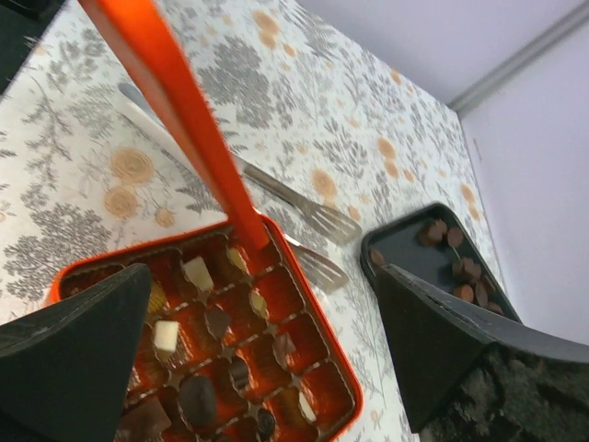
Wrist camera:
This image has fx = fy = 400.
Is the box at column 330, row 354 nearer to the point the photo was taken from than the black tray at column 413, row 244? yes
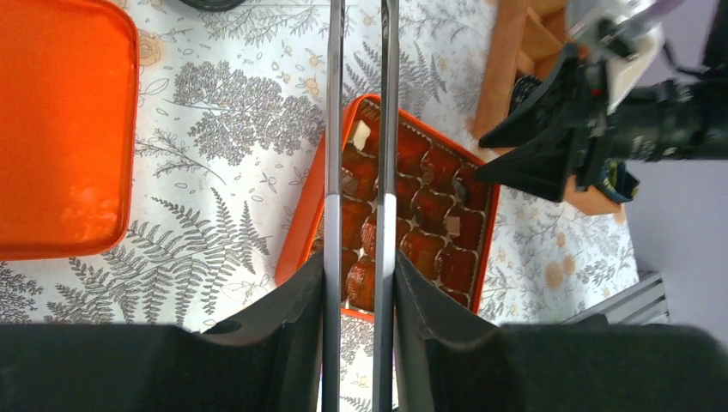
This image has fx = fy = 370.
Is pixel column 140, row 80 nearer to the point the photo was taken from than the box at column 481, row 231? yes
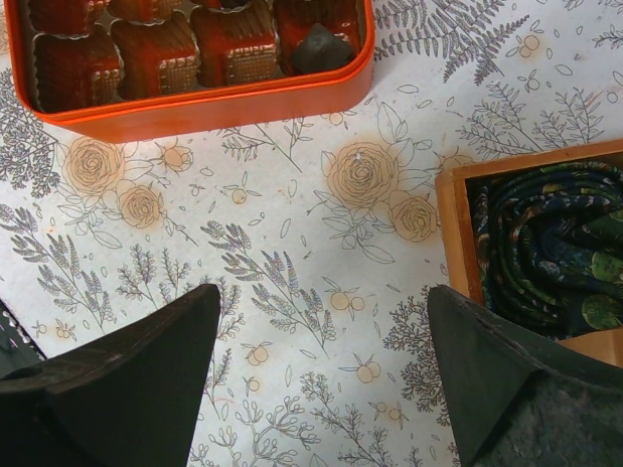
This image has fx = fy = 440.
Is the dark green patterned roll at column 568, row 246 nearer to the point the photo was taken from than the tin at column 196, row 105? yes
